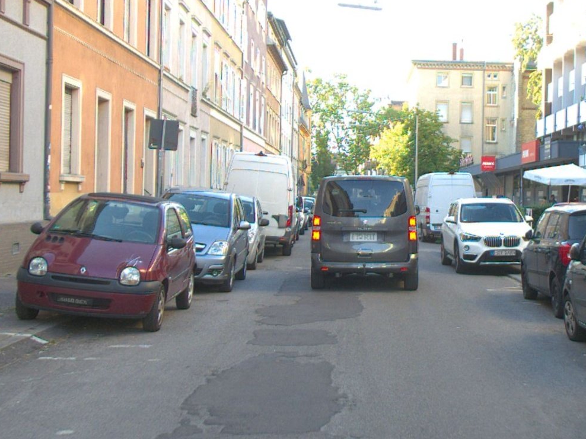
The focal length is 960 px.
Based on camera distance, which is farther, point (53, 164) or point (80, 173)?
point (80, 173)

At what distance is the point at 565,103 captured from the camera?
2906 inches

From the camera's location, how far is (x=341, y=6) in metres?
29.0

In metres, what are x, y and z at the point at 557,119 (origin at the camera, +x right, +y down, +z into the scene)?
(20.52, -7.43, 72.98)

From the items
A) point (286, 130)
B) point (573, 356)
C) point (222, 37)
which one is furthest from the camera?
point (286, 130)

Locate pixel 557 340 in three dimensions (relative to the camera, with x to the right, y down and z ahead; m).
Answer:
(3.03, 1.33, 10.83)

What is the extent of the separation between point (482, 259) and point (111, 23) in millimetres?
10412

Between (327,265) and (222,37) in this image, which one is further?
(222,37)

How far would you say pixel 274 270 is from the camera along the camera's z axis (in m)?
21.6

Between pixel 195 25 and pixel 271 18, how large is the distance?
2828cm

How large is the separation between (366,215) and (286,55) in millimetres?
63658

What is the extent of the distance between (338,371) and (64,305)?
11.3ft

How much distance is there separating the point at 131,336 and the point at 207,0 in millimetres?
28731

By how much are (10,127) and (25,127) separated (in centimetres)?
30

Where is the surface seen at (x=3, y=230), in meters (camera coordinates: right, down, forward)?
(-4.78, 0.17, 16.34)

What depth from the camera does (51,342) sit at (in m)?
10.2

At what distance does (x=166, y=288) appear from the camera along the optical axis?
11285 millimetres

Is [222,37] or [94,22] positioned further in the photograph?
[222,37]

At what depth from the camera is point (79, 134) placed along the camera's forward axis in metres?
21.0

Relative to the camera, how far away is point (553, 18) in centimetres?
7784

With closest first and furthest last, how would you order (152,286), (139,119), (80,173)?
(152,286) < (80,173) < (139,119)

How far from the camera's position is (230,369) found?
8.93 m

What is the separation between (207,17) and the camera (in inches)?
1489
